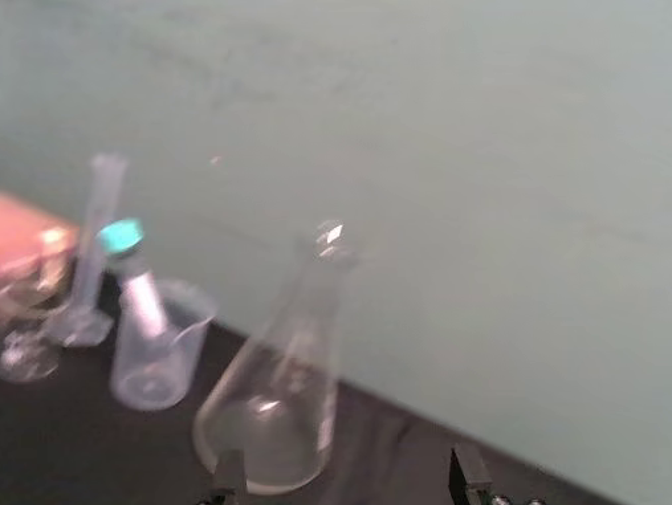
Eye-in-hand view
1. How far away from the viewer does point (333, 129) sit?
around 638 mm
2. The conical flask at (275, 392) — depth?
around 295 mm
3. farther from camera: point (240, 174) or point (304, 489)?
point (240, 174)
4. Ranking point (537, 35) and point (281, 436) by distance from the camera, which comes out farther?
point (537, 35)
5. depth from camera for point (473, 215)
around 618 mm
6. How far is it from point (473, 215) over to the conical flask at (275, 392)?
around 398 mm
